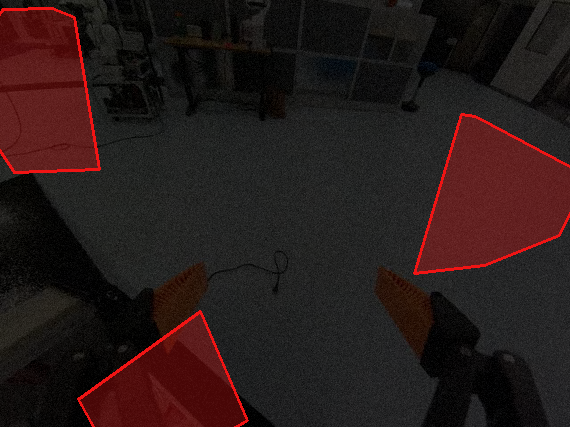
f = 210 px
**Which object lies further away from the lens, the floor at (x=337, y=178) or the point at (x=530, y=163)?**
the point at (x=530, y=163)

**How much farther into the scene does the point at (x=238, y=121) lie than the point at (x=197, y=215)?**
3.6 feet

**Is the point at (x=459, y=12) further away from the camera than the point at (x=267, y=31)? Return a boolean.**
true

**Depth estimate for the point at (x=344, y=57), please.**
9.2 feet

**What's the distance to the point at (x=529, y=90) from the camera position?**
14.9 feet

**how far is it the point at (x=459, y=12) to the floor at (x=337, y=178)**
19.6 feet

